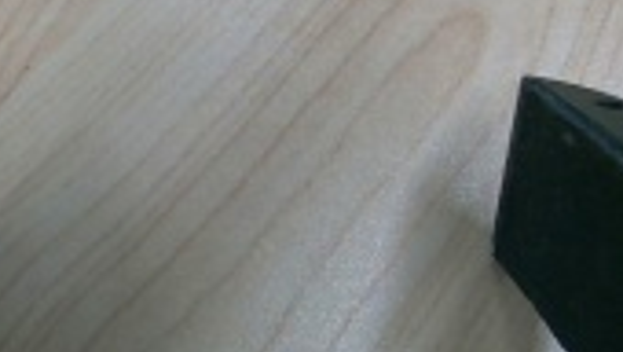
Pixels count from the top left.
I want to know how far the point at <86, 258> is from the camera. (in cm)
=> Approximately 10.1 cm.
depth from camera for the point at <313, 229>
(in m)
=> Somewhere near 0.107 m.
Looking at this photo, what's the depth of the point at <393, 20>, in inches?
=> That's 4.8 in.
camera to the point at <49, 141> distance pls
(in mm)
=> 106 mm or so.
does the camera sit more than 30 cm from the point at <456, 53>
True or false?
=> False.
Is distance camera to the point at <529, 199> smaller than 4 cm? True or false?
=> False.
